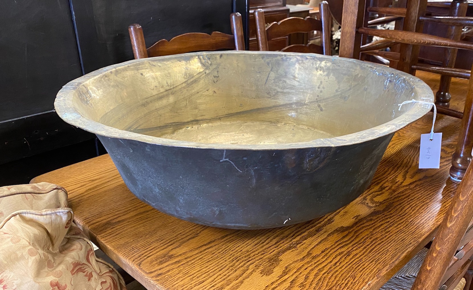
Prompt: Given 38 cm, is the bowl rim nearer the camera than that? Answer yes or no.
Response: no

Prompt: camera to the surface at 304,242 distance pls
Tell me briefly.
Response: Roughly 92.7 cm.

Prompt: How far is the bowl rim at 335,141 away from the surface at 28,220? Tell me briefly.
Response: It comes to 54.3 cm.

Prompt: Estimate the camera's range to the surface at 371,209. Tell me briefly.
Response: Close to 101.5 cm.

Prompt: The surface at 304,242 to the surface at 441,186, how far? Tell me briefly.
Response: It's about 36.1 cm.

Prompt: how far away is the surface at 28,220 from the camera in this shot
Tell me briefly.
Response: I'd estimate 91.3 cm.

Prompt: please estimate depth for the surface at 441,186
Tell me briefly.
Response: I'd say 109.7 cm.

